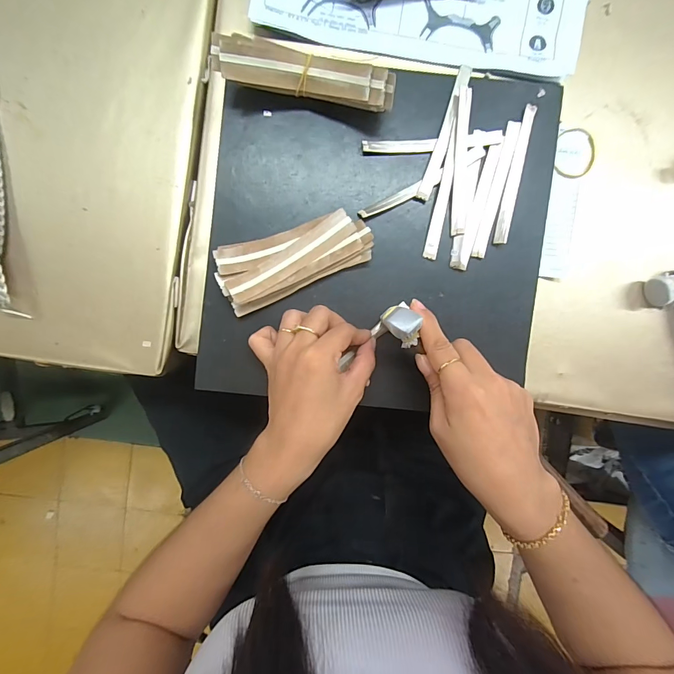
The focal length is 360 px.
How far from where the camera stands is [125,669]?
0.251 metres

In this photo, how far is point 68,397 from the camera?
1.005 meters

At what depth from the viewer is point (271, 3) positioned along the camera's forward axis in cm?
33.1

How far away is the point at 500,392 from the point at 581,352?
0.165m

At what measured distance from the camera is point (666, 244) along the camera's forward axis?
35.6 centimetres

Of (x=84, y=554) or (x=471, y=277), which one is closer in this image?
(x=471, y=277)

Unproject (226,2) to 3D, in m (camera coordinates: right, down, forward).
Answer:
(-0.103, -0.313, 0.338)

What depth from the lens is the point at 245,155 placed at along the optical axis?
323mm

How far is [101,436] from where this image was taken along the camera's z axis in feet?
3.513

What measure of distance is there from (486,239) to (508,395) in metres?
0.149

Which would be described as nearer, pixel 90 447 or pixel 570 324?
pixel 570 324

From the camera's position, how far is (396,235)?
328 mm

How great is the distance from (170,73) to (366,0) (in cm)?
19.5

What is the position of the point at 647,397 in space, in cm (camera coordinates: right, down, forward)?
(31.2, 6.1, 36.3)

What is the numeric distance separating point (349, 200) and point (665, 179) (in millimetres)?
308

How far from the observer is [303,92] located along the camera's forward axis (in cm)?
30.2

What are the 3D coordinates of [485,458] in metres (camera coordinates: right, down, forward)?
(0.101, 0.082, 0.245)

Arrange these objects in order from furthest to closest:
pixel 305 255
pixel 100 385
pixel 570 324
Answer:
pixel 100 385 → pixel 570 324 → pixel 305 255

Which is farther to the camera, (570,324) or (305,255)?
(570,324)

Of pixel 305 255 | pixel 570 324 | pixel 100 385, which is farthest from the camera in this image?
pixel 100 385

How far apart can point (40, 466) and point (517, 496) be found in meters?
1.283

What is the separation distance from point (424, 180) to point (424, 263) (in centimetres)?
7.3

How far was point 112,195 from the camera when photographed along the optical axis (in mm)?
340
